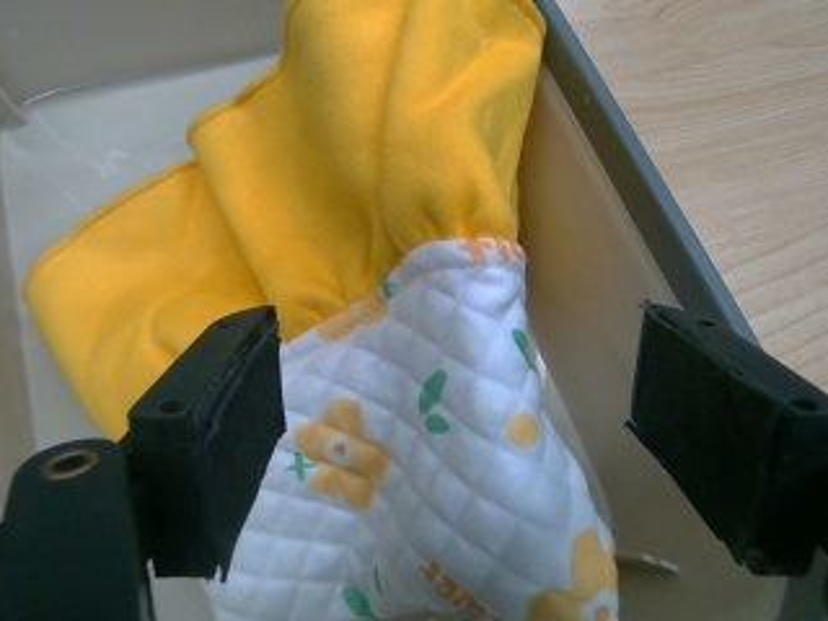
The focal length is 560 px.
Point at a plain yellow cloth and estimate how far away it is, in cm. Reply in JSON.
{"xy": [353, 166], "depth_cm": 13.8}
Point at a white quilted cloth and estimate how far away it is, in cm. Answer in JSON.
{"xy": [423, 516], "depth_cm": 12.8}
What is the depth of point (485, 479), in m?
0.12
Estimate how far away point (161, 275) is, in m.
0.17
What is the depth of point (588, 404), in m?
0.18
